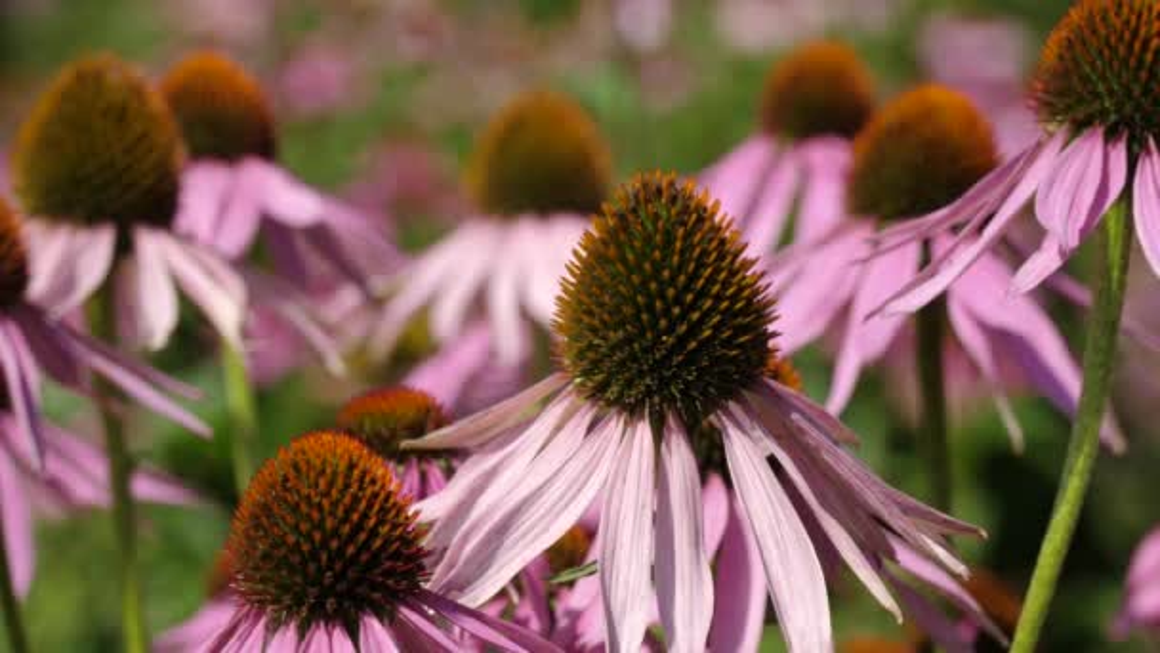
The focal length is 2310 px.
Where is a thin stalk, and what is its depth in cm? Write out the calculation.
Location: (933, 401)
Edge pixels: (926, 247), (939, 508)
Apparent size = √((939 - 926)² + (508 - 247)²) = 261 px
Real size ≈ 4.8 cm
Depth = focal length · real size / apparent size = 2310 · 4.8 / 261 = 42.5 cm
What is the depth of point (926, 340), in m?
0.43
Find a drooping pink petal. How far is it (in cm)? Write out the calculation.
Location: (836, 533)
Edge pixels: (767, 438), (899, 621)
Apparent size = √((899 - 767)² + (621 - 438)²) = 226 px
Real size ≈ 3.1 cm
Depth = focal length · real size / apparent size = 2310 · 3.1 / 226 = 31.7 cm
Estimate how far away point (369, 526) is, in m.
0.33
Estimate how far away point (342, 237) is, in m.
0.55
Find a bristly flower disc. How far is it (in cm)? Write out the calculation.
Location: (662, 304)
Edge pixels: (649, 174), (674, 411)
Apparent size = √((674 - 649)² + (411 - 174)²) = 238 px
Real size ≈ 3.6 cm
Depth = focal length · real size / apparent size = 2310 · 3.6 / 238 = 34.9 cm
